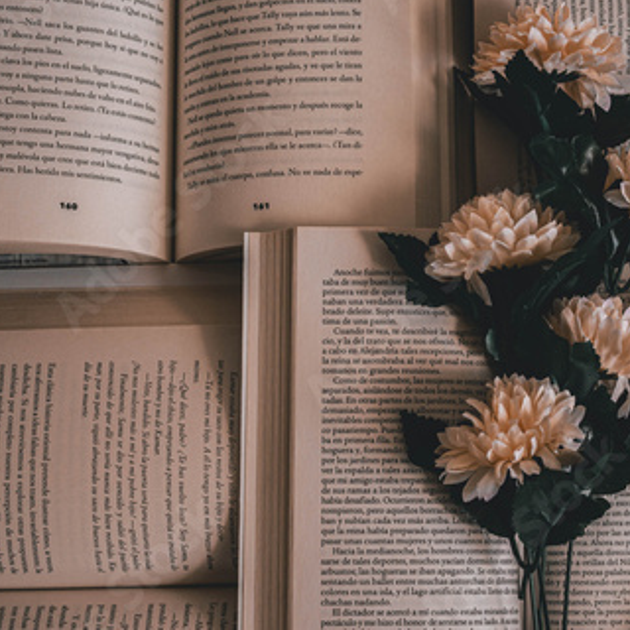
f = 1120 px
Operator: The cream chrysanthemum flower near 556,52 is how far from the camera? Report lengths in inches.
Robot: 18.9 inches.
Operator: what depth is the open book near 394,508 at
Report lengths in inches.
Robot: 18.8 inches.
Operator: Give me the range from the camera to the book page near 363,453. Report lengths in inches.
Robot: 19.0 inches.
Operator: What's the camera's distance to pixel 390,377? Report lengths in inches.
Robot: 19.1 inches.
Operator: Looking at this photo, what's the depth of pixel 8,483? Report lengths in inches.
Robot: 19.6 inches.
Operator: I'm wondering how far the cream chrysanthemum flower near 556,52 is from the open book near 394,508. Report lengths in inches.
Robot: 8.1 inches.
Operator: Find the depth of pixel 392,91. Report lengths in inches.
Robot: 20.1 inches.
Operator: Is the separation between pixel 233,524 and the camera under 46 inches?
Robot: Yes.
